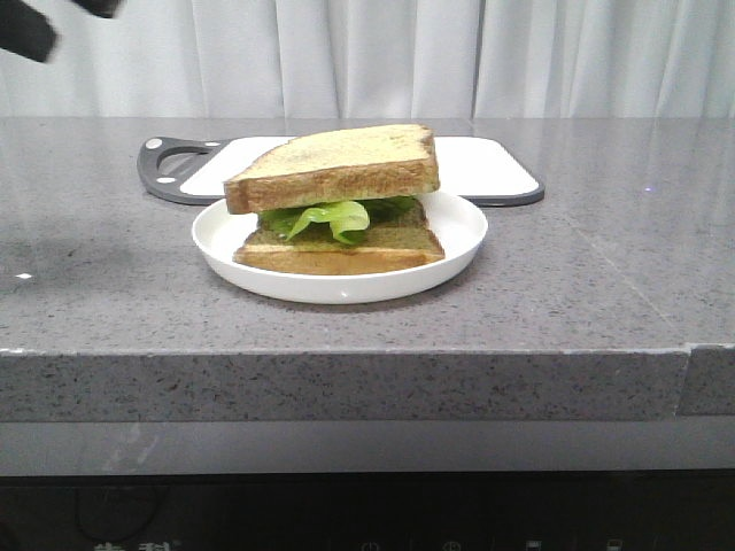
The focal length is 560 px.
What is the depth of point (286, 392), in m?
0.266
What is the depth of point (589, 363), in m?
0.261
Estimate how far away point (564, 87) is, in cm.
84.9
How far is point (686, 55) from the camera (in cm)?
80.7
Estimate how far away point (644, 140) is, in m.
0.872
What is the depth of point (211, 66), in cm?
81.3
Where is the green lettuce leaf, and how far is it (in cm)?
(289, 222), 31.6 cm
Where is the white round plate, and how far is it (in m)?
(217, 233), 0.371 m
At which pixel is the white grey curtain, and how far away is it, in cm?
(117, 60), 83.0 cm
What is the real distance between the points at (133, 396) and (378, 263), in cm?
13.9
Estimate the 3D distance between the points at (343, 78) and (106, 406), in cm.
69.0
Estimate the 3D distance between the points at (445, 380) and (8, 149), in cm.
88.4
